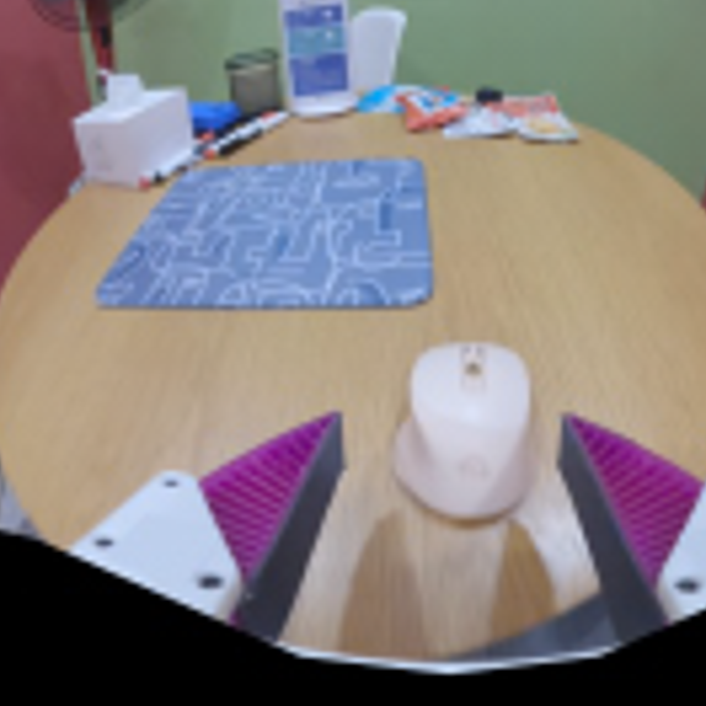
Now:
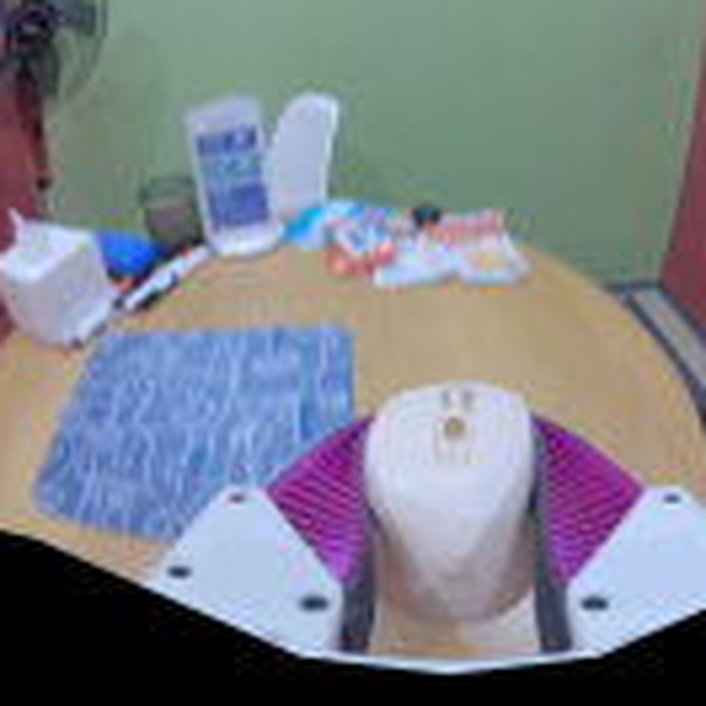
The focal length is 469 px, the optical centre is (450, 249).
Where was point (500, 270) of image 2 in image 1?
[555, 133]
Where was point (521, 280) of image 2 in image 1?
[574, 141]
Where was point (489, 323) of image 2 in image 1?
[546, 166]
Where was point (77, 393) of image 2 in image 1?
[156, 212]
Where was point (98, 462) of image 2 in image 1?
[176, 256]
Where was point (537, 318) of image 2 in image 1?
[589, 167]
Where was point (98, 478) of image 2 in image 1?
[174, 268]
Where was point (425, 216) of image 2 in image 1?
[487, 96]
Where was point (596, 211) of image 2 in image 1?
[642, 140]
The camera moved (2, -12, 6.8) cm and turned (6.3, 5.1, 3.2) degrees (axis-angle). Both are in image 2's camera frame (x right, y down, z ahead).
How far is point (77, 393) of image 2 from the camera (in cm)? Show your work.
Same point in image 1: (156, 212)
Lens distortion: too large to triangulate
Estimated depth: about 33.8 cm
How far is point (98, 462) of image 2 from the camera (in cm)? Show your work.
Same point in image 1: (176, 256)
Lens distortion: too large to triangulate
Estimated depth: about 27.7 cm
